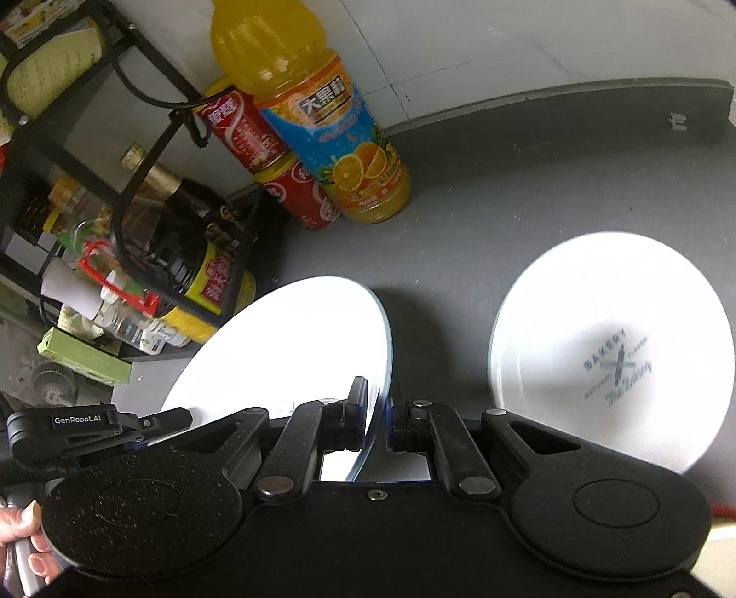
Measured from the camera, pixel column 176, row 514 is 4.2 cm away.
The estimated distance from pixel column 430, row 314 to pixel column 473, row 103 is 21.4 cm.
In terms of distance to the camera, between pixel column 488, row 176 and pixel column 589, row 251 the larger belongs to pixel column 488, row 176.
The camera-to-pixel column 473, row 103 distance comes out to 28.7 cm.
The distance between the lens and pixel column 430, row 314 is 26.9 cm.
